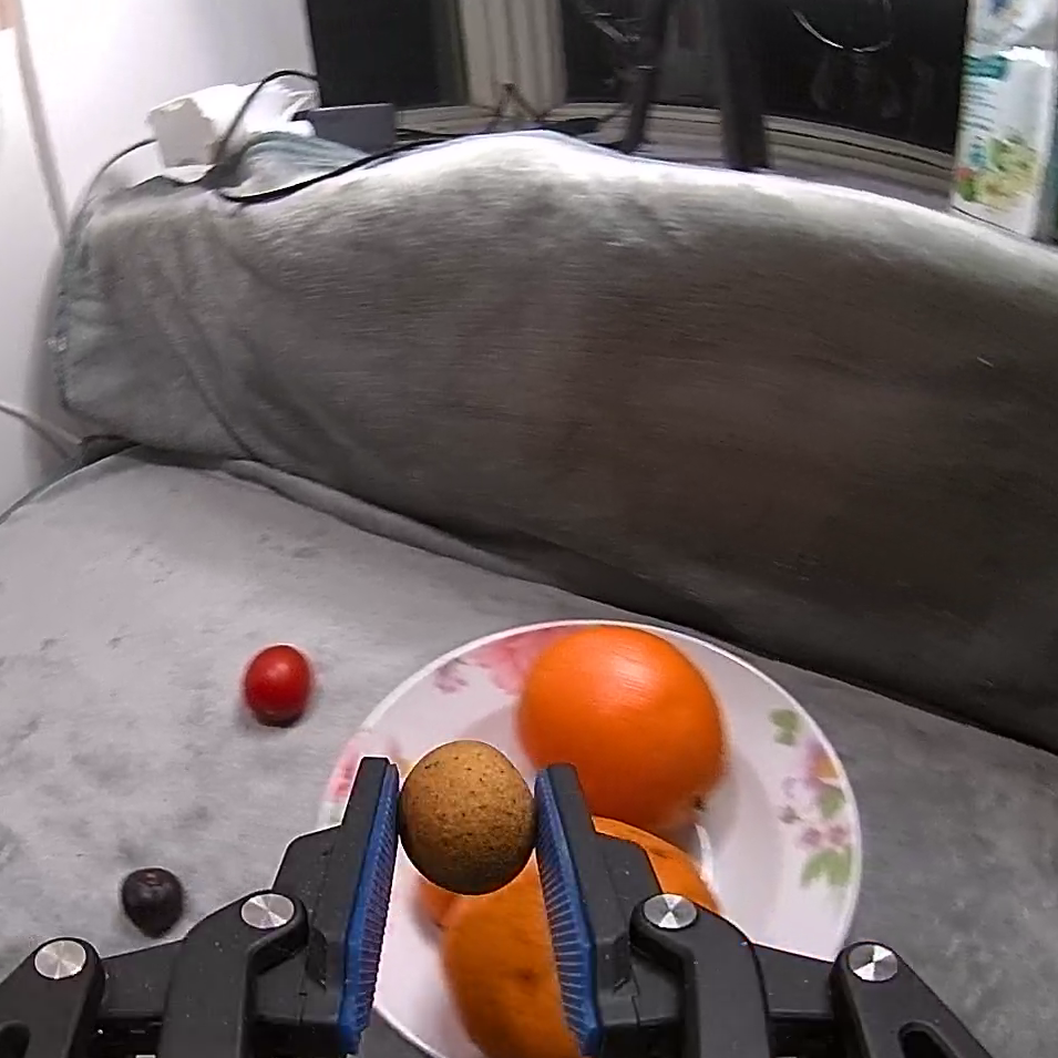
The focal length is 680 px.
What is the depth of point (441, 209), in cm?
25.0
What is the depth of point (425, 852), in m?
0.11
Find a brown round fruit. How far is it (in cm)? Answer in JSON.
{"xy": [463, 801], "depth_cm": 11.1}
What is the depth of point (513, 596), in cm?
33.4
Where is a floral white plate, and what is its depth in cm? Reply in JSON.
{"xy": [777, 836], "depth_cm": 20.7}
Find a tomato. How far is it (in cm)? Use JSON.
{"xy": [278, 681], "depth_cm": 28.0}
